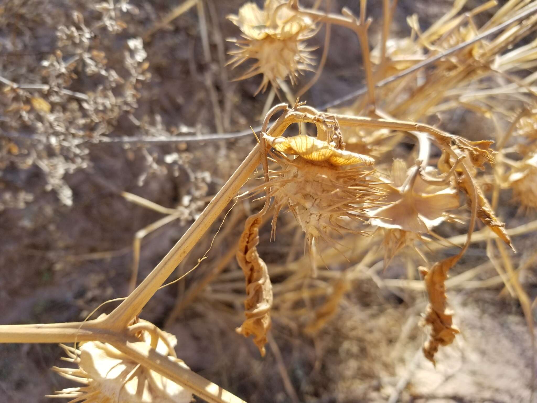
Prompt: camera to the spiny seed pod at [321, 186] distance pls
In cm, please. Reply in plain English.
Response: Close to 17.9 cm.

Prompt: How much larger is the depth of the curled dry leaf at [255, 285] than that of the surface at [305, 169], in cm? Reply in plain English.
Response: 4.0 cm farther.

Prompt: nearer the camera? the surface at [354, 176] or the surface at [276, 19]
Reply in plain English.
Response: It's the surface at [354, 176].

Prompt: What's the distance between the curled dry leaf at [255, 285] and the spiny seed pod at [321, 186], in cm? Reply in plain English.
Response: Roughly 5.6 cm.

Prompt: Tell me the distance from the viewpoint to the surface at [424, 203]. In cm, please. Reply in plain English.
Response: The depth is 20.6 cm.

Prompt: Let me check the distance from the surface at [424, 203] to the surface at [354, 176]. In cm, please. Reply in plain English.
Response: Estimated: 3.7 cm.

